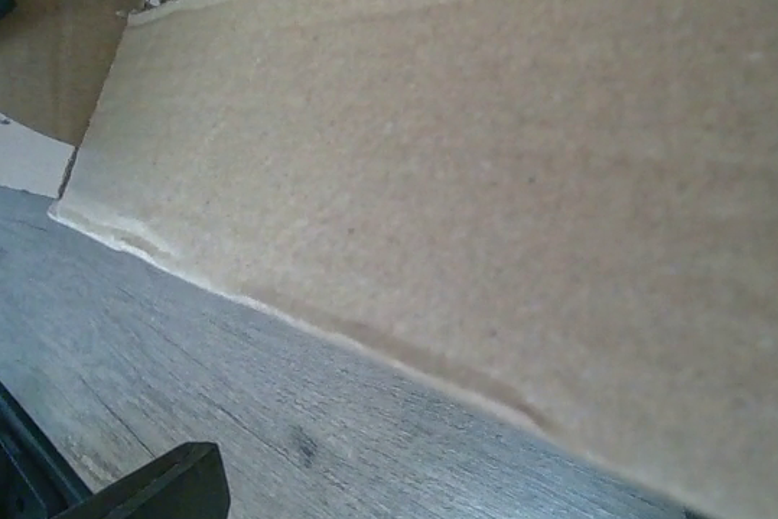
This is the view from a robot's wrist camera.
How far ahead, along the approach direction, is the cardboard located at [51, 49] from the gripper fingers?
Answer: approximately 0.047 metres
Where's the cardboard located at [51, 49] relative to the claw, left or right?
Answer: left
